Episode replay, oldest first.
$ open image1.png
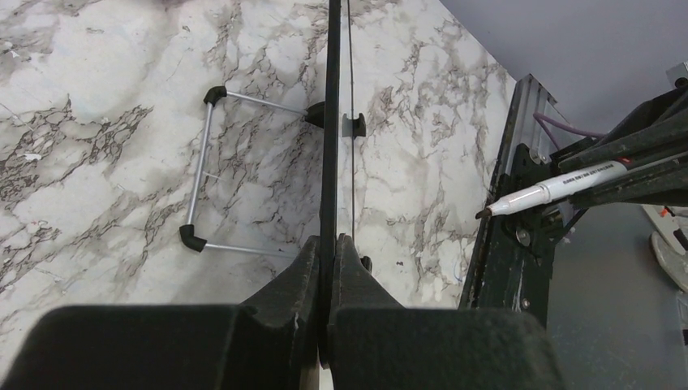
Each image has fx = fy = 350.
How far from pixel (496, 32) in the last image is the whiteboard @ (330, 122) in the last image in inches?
27.5
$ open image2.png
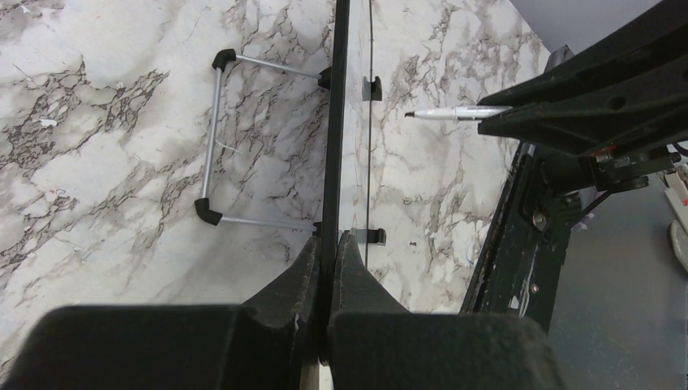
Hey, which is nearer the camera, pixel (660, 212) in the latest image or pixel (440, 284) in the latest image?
pixel (440, 284) in the latest image
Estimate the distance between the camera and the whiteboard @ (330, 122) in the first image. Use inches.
5.5
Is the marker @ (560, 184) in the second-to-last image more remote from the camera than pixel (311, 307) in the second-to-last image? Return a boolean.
true
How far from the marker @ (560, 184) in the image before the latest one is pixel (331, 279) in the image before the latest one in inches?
4.6
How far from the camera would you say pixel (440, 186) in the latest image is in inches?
16.8
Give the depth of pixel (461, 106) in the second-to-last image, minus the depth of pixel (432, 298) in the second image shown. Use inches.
7.2
